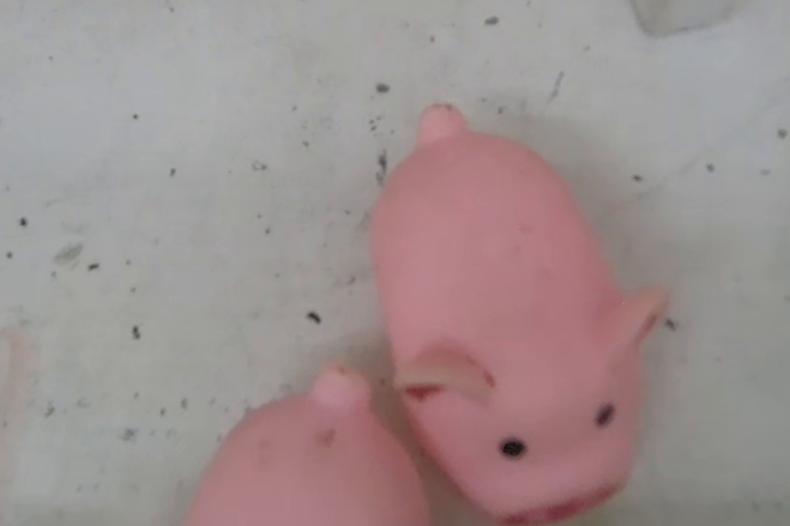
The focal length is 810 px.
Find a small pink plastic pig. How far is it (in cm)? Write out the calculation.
Pixel: (517, 326)
Edge pixels: (406, 408), (592, 236)
Span in pixels = sqrt((592 - 406)**2 + (408 - 236)**2) = 253 px
Actual span ~ 3.1 cm
Depth = focal length * actual span / span in pixels = 810 * 3.1 / 253 = 9.9 cm
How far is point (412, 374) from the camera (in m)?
0.094
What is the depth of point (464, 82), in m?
0.139
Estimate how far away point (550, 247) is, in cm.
10.0
